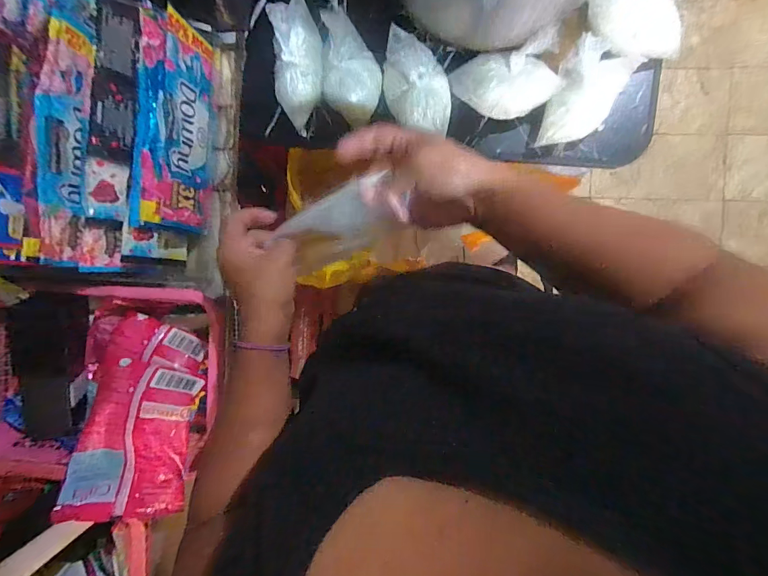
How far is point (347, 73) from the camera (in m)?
0.459
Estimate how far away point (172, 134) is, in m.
0.419
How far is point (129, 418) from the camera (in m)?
0.390
